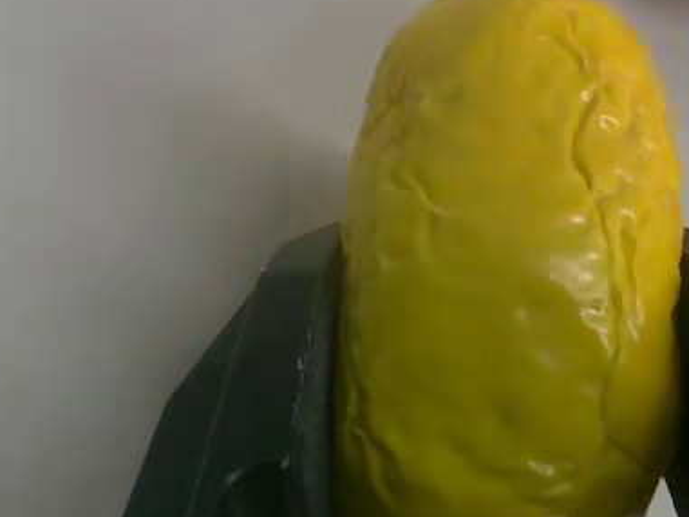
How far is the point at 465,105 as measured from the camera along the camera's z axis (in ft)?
0.227

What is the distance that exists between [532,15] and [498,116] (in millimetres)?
13

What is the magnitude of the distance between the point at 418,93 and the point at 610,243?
2.4 cm

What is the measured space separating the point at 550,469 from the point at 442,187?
27 millimetres

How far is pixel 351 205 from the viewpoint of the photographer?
0.247 feet

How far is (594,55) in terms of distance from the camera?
71 millimetres

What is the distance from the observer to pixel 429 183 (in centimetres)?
6.8

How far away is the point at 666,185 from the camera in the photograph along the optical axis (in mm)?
71

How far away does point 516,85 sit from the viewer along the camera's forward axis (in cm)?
6.9

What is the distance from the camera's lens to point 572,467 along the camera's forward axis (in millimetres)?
65

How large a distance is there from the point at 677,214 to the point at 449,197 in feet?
0.083

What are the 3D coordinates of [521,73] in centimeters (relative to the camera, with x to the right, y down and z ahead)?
(1.8, -1.9, 6.9)

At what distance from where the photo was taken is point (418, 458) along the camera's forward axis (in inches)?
2.59

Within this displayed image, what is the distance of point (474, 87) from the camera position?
0.070 m

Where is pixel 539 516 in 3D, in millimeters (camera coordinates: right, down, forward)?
(18, 23, 65)

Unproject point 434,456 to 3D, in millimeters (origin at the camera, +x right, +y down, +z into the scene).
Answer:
(8, 18, 65)
